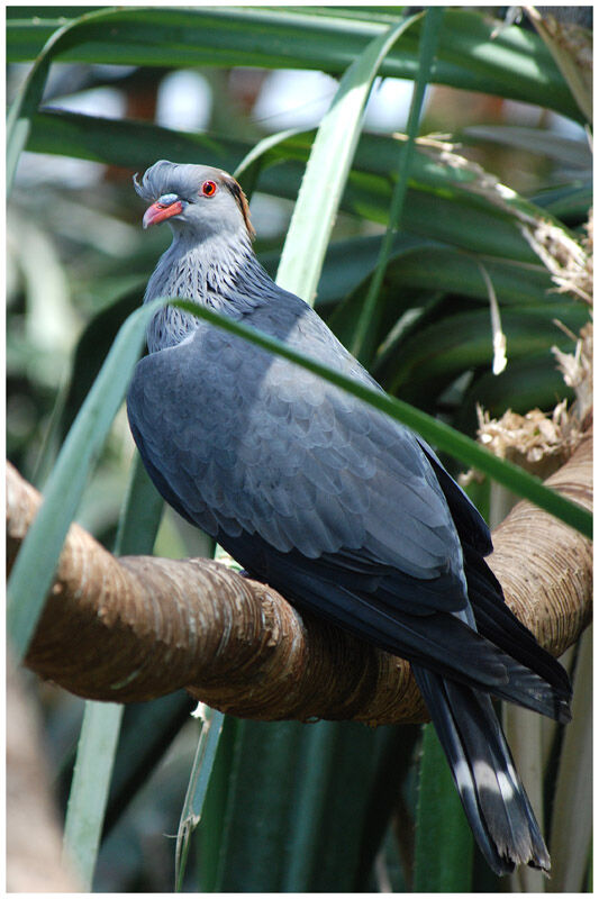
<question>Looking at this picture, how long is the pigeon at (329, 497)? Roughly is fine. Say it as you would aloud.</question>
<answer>four hundred five millimetres</answer>
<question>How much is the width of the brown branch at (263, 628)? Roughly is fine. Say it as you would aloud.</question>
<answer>fifty-four millimetres</answer>
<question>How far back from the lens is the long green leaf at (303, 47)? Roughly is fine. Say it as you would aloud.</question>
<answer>eight hundred sixty-eight millimetres</answer>
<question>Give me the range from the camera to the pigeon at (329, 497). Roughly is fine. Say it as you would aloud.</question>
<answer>seven hundred four millimetres</answer>
